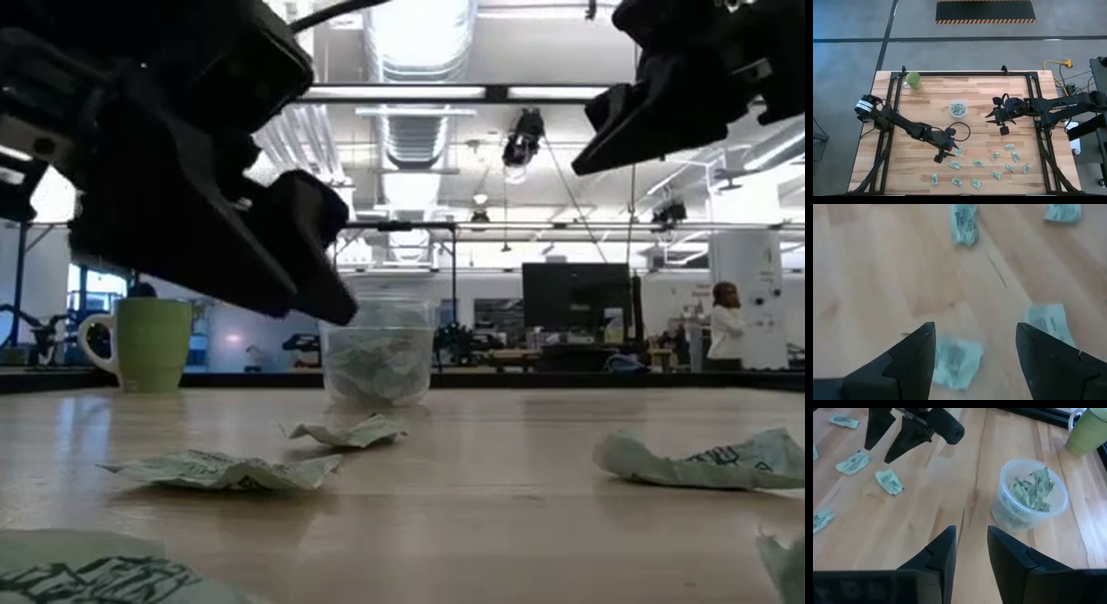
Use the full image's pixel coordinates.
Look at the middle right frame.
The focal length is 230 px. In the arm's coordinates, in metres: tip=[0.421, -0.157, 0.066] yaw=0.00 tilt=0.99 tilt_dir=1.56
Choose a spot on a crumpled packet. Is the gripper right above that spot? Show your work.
Crumpled packet: at (955, 362)
Spot straight below the gripper: (971, 364)
Gap right in the image ≈ -0.010 m
Gap up in the image ≈ 0.002 m
Image right, in the arm's axes = (cos(yaw), sin(yaw)) = (cos(0.00), sin(0.00)) = (1.000, 0.000)
Image up, in the arm's axes = (-sin(yaw), cos(yaw)) = (0.000, 1.000)
Move = gap right × image right + gap up × image up = -0.010 × (1.000, 0.000) + 0.002 × (0.000, 1.000) = (-0.010, 0.002) m
New position = tip + move = (0.421, -0.157) + (-0.010, 0.002) = (0.411, -0.155) m
Length of the move = √((-0.010)² + 0.002²) = 0.010 m
Lined up (within 0.02 m)? 0.010 < 0.02, so yes
